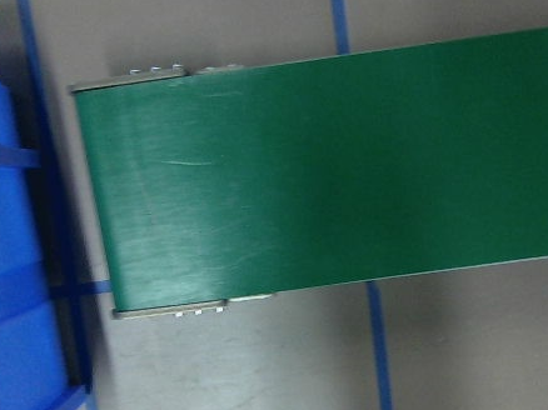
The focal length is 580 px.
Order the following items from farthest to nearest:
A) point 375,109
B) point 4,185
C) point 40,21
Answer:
point 40,21 → point 4,185 → point 375,109

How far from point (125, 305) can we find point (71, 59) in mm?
200

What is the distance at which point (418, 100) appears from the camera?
38.8 centimetres

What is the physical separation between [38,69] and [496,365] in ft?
1.419

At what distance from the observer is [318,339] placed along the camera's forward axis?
1.522 feet

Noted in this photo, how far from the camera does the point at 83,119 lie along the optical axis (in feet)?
1.284

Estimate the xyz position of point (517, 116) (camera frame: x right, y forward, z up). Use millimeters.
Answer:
(162, 387, 59)

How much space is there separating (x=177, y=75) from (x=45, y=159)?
0.146 meters

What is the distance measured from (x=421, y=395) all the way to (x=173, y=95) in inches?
11.93

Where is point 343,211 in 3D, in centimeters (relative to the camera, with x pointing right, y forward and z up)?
(4.7, 39.1, -0.5)

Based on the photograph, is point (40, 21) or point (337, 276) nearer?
point (337, 276)

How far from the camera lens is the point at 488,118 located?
387 millimetres

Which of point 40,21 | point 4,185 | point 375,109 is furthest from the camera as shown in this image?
point 40,21

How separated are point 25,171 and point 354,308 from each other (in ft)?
0.920

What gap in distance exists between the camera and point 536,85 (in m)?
0.386

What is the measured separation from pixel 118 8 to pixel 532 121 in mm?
315

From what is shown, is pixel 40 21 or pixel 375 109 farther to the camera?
pixel 40 21

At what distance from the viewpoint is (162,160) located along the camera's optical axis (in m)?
0.392

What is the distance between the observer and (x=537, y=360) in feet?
1.508

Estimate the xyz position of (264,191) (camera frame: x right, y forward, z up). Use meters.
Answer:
(-0.006, 0.392, 0.009)

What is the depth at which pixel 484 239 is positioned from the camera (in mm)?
389

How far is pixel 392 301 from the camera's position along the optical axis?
1.513 feet

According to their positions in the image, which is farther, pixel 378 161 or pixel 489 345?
pixel 489 345
